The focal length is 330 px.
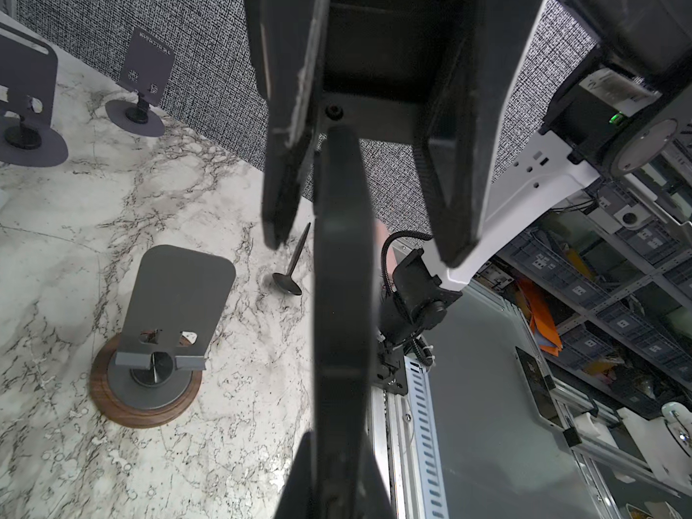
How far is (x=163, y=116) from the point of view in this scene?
56.2cm

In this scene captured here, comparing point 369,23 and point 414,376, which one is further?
point 414,376

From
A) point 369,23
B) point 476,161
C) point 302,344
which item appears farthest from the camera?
point 302,344

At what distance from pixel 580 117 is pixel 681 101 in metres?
0.068

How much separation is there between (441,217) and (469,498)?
47.5 cm

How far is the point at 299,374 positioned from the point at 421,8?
0.370 meters

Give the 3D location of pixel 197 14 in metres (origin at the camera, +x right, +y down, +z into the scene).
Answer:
(-0.257, -0.392, 0.554)

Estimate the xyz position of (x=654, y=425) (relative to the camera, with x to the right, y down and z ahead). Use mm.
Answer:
(727, 369, 823)

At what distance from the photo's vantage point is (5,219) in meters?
0.309

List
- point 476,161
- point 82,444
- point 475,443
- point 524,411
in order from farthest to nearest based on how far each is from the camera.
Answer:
point 524,411
point 475,443
point 82,444
point 476,161

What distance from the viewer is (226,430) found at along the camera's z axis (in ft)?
1.031

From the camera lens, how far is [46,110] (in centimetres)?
34.3

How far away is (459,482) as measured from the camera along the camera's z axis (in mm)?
447

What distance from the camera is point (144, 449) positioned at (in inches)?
10.50

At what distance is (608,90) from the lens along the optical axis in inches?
12.77

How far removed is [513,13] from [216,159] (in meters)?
0.570

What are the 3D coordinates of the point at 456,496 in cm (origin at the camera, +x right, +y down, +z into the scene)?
(13.9, 28.3, 42.9)

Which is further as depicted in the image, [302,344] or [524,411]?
[524,411]

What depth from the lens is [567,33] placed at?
1.909 feet

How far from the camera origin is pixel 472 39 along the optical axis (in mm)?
92

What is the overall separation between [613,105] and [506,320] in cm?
65.5

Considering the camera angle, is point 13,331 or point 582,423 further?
point 582,423
